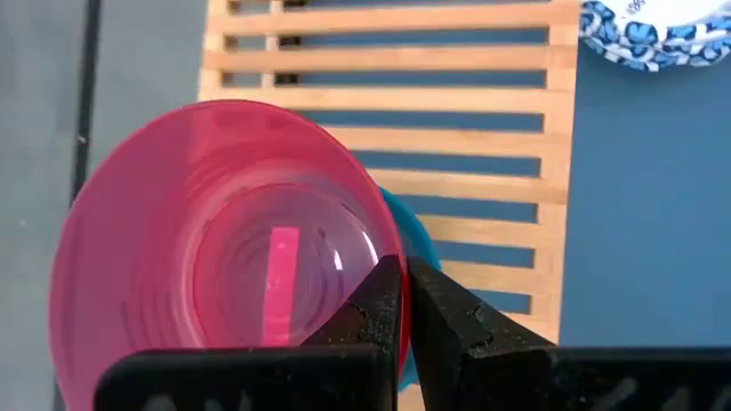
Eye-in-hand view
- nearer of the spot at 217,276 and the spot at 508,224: The spot at 217,276.
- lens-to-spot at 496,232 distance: 8.9in.
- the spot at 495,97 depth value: 9.2in.
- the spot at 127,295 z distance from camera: 5.2in.
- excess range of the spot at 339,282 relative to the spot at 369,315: 2.7in.
